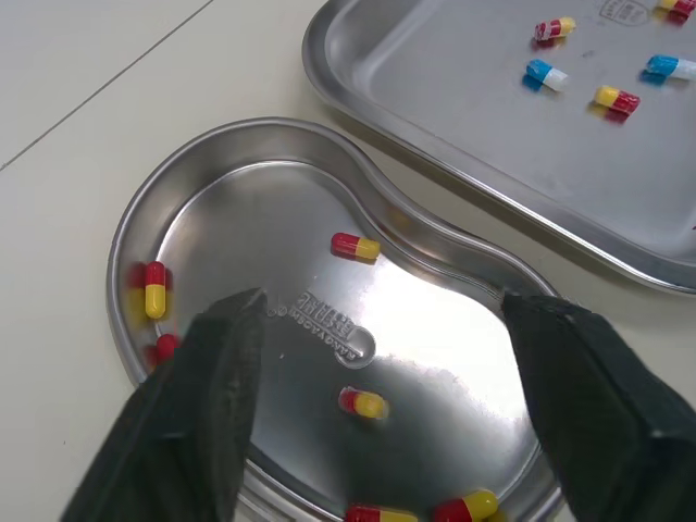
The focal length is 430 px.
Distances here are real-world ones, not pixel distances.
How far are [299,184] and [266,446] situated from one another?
0.097 meters

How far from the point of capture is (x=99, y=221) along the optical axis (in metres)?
0.169

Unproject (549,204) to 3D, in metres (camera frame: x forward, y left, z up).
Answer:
(0.149, -0.069, 0.019)

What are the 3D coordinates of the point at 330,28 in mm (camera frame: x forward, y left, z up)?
(181, 9, 98)

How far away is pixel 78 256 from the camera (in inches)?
6.38

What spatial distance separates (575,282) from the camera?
0.158 meters

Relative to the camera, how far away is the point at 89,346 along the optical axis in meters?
0.147

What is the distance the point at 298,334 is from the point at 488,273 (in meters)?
0.070

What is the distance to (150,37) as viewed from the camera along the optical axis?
21.3 cm

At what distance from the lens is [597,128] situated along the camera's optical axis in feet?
0.616

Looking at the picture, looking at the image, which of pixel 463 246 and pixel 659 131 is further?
pixel 659 131

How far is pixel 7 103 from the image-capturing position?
198 mm

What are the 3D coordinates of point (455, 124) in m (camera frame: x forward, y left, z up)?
(0.189, -0.046, 0.059)

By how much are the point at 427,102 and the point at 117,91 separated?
14.4 cm

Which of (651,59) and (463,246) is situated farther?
(651,59)

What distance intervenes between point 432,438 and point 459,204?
9.0 centimetres

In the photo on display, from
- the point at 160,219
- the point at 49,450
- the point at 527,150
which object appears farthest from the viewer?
the point at 527,150

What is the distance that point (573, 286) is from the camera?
15.7 cm

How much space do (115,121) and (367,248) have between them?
0.425 feet

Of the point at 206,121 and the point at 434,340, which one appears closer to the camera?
the point at 434,340

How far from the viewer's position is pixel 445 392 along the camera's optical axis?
0.463 feet

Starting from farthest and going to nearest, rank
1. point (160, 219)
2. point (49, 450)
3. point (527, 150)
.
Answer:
point (527, 150)
point (160, 219)
point (49, 450)

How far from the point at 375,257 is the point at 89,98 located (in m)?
0.155
